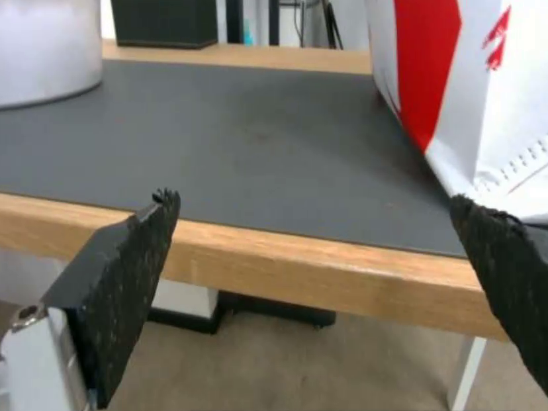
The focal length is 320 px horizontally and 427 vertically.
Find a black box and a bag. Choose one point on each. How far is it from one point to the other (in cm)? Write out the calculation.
Black box: at (161, 16), depth: about 70.4 cm
Bag: at (488, 51), depth: about 18.1 cm
Offset across the image: about 46.1 cm
Depth offset = 70.4 - 18.1 = 52.3 cm
Total distance = sqrt(offset across the image^2 + depth offset^2) = sqrt(46.1^2 + 52.3^2) = 69.7 cm
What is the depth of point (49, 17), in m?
0.339
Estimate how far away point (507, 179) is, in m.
0.195
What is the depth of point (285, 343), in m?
1.160
